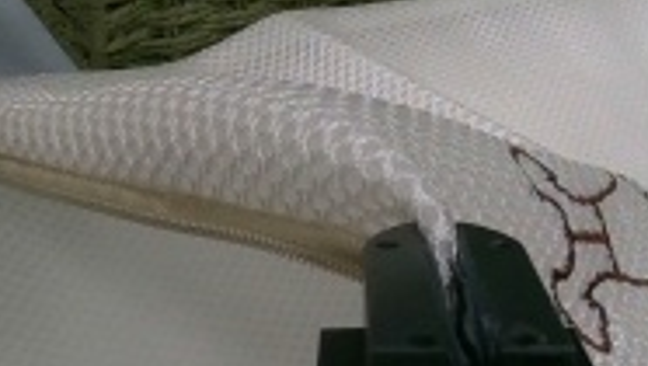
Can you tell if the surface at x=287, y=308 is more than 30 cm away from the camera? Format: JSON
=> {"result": false}
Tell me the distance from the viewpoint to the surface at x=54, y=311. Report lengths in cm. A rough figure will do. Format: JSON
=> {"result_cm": 22}
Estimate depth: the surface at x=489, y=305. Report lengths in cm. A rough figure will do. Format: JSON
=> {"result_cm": 9}
